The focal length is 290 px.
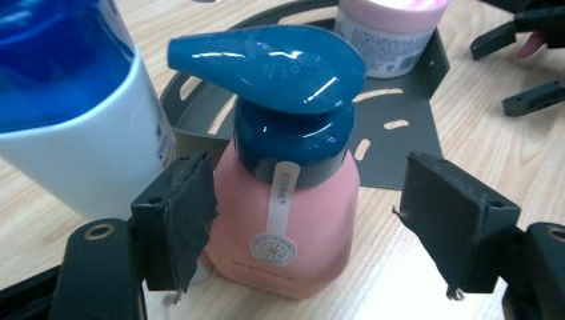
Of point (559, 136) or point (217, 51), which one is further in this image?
point (559, 136)

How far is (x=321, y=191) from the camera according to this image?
100 millimetres

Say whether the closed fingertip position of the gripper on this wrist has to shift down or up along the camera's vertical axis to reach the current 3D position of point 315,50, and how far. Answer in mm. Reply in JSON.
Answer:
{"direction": "up", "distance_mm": 34}

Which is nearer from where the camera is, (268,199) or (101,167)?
(101,167)

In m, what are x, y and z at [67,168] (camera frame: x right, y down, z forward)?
(-0.051, 0.002, 0.068)

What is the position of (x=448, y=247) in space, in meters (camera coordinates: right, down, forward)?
(0.045, 0.024, 0.078)

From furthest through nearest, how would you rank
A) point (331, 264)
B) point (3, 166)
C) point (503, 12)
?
point (503, 12) → point (3, 166) → point (331, 264)

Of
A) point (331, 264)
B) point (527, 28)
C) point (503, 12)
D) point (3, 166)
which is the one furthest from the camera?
point (503, 12)

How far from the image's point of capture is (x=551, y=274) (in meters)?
0.053

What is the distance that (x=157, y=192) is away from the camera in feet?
0.223

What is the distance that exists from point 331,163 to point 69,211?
0.658 feet

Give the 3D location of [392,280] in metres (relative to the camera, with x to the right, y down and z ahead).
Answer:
(0.070, 0.077, 0.184)

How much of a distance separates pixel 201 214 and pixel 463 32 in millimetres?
394

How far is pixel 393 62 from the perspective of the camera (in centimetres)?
26.8

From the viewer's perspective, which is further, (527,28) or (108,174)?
(527,28)

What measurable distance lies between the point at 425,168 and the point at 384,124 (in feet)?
0.582

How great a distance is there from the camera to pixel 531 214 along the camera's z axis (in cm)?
21.6

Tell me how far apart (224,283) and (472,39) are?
0.376m

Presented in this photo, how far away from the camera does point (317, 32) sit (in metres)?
0.074

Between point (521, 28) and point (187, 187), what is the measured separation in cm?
36.4

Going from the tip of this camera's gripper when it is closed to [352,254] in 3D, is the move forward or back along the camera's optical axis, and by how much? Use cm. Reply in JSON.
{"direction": "forward", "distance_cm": 7.9}

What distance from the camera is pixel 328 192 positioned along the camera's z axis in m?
0.102

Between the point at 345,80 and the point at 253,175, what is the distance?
0.038 m

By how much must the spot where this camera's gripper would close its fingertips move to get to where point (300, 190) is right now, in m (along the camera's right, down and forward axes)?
(-0.004, 0.002, -0.016)

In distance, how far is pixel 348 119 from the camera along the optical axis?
0.076m

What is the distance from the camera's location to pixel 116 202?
0.085 m

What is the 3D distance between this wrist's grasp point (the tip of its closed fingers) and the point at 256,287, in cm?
9.7
